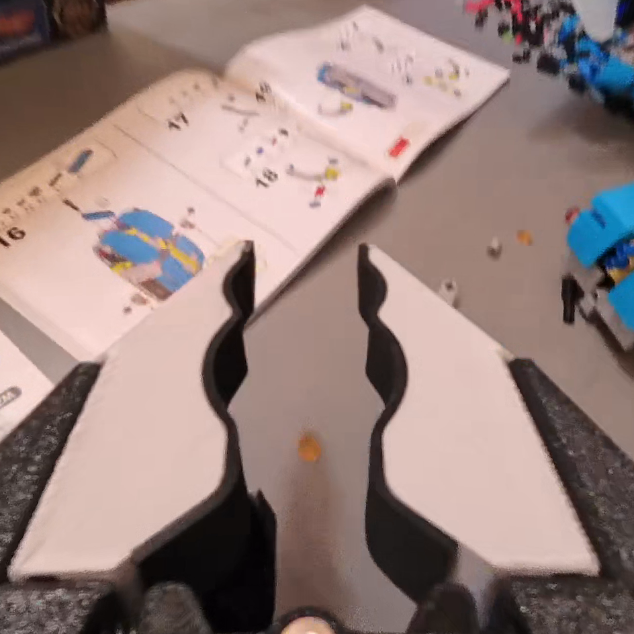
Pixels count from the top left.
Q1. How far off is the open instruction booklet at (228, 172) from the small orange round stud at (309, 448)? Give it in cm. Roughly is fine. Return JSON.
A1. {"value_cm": 14}

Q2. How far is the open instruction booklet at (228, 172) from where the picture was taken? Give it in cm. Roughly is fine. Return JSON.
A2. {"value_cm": 26}

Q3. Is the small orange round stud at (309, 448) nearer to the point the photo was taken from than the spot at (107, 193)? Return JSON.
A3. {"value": true}

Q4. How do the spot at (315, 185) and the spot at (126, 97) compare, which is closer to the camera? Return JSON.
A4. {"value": "spot at (315, 185)"}

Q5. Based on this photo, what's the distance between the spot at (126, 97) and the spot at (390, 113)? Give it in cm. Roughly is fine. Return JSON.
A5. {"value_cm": 15}

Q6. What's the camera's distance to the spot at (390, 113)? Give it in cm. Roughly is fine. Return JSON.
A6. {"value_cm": 32}

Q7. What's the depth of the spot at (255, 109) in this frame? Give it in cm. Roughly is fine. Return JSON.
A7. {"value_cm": 29}

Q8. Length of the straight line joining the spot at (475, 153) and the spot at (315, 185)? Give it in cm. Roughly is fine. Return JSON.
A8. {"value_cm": 13}

